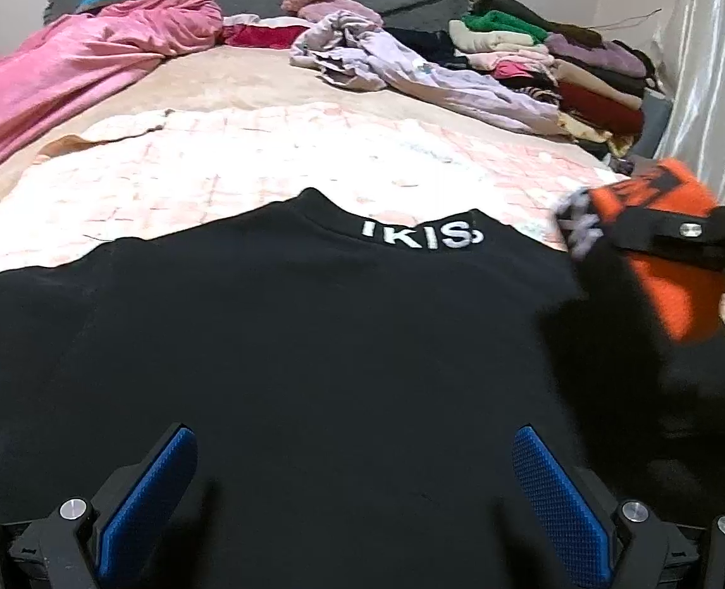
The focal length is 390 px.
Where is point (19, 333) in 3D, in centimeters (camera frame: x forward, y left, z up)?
(12.7, 15.8, -1.4)

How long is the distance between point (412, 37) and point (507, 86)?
48.8cm

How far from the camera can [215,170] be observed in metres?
0.32

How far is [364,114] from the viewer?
539 mm

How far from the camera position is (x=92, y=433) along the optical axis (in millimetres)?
106

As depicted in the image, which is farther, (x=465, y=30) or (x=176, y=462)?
(x=465, y=30)

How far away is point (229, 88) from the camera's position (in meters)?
0.61

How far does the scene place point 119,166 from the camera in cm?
30.3

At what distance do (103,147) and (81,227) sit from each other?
0.19 metres

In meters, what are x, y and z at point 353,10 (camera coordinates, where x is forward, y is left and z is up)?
(1.291, 0.027, 1.172)

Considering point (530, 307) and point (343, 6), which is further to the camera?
point (343, 6)

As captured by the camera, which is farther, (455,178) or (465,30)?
(465,30)

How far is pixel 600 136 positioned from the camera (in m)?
1.42

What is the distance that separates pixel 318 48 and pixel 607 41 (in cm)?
162.0

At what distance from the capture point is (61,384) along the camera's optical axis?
0.12 m

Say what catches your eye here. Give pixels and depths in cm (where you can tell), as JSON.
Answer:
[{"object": "orange-and-white blanket", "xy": [228, 166], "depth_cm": 32.4}, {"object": "lilac garment", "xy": [417, 71], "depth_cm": 74.0}, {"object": "cuff", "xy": [682, 297]}]

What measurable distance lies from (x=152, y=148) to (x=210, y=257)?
0.24 metres

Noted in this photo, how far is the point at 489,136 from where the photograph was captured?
610 millimetres
